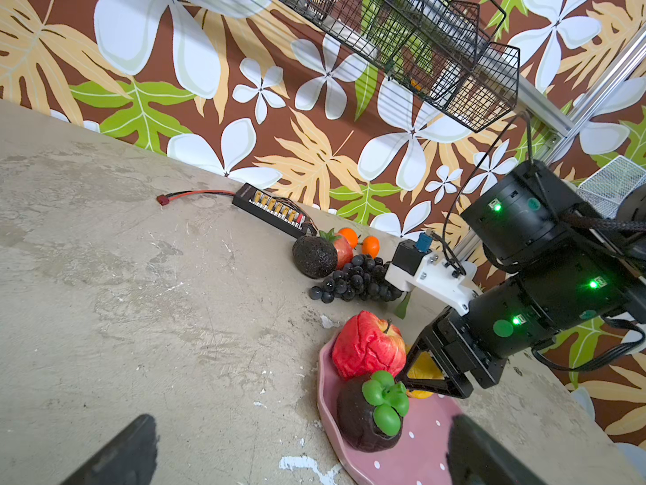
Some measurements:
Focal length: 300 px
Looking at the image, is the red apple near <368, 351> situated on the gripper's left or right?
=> right
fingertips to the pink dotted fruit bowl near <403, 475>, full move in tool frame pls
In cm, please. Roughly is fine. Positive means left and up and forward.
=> -9, -20, 10
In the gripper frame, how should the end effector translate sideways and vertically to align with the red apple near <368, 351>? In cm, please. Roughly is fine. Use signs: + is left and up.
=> -6, -12
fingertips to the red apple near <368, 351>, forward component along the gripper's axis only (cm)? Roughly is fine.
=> 16
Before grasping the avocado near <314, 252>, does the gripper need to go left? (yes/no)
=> no
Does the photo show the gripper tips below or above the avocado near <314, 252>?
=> below
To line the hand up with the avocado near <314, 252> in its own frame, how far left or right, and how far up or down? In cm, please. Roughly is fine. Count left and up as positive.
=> -2, -9
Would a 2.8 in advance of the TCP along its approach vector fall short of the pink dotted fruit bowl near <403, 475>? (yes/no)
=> yes
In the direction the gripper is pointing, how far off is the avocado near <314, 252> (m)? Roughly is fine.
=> 0.33
